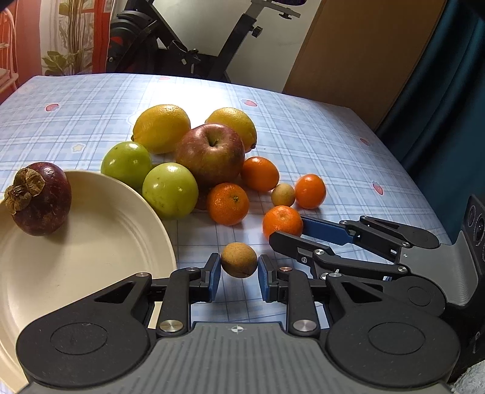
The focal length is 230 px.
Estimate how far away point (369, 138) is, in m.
0.460
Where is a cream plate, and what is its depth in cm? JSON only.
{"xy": [112, 237], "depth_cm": 16.2}
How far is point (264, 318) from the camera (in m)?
0.161
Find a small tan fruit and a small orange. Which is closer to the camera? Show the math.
Small tan fruit: pixel (238, 257), depth ≈ 14.5 cm
Small orange: pixel (228, 201), depth ≈ 18.5 cm
Compare the depths: 14.5 < 18.5
Answer: small tan fruit
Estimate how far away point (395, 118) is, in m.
0.516
